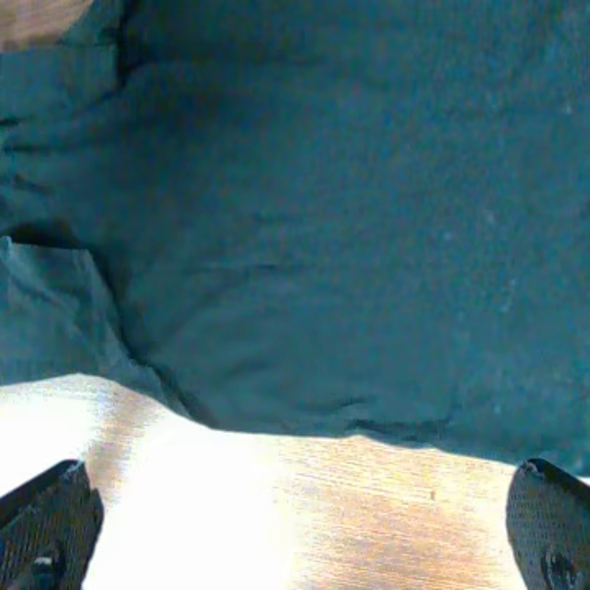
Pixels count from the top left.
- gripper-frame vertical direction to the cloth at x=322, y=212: down
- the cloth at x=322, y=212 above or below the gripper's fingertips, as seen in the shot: above
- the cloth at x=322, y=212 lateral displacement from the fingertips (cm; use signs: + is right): +1.2
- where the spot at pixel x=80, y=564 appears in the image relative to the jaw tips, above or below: below
